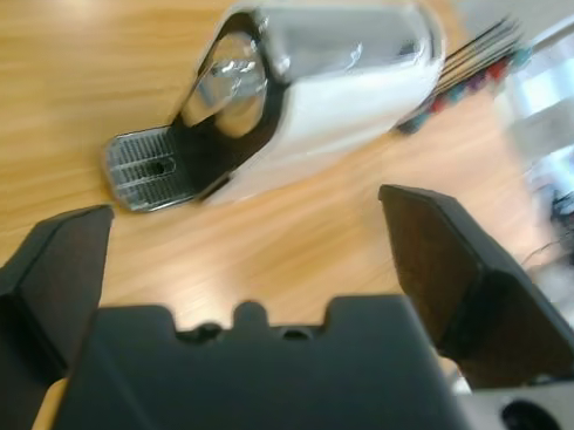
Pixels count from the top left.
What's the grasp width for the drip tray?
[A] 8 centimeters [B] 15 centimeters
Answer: [A]
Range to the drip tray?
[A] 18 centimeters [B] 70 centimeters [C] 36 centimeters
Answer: [C]
